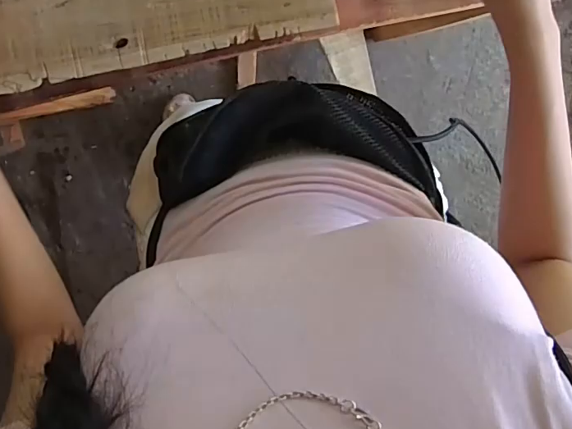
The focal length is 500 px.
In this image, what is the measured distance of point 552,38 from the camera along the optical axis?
28.1 cm

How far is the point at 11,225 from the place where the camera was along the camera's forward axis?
360 millimetres

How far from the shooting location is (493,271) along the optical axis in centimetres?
22.8

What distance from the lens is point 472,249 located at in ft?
0.76

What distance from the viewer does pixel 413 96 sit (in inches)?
50.85

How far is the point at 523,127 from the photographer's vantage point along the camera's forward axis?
320 millimetres

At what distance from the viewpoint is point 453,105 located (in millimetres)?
1328

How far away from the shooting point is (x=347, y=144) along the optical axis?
1.386 ft

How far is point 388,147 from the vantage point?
0.41 meters
